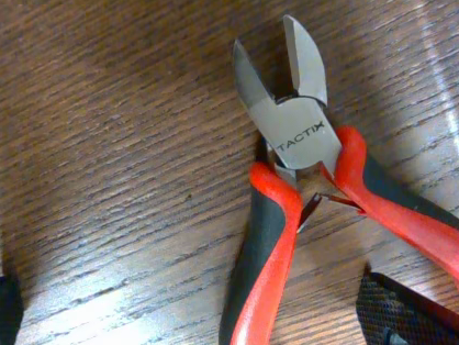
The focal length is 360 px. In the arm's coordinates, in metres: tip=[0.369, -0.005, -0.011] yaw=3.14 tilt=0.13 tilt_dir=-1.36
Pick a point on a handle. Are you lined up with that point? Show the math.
Handle: at (260, 273)
Spot straight below the gripper: (189, 290)
Offset right in the image: about 0.017 m
Offset up in the image: about 0.013 m
Image right, in the arm's axes = (cos(yaw), sin(yaw)) = (cos(3.14), sin(3.14)) = (-1.000, 0.002)
Image up, in the arm's axes = (-sin(yaw), cos(yaw)) = (-0.002, -1.000)
Move = offset right * image right + offset up * image up = 0.017 * (-1.000, 0.002) + 0.013 * (-0.002, -1.000) = (-0.017, -0.013) m
Target = tip + move = (0.369, -0.005) + (-0.017, -0.013) = (0.352, -0.018) m
Distance to move = sqrt((-0.017)^2 + (-0.013)^2) = 0.021 m
Lined up (within 0.02 m)? 0.021 >= 0.02, so no
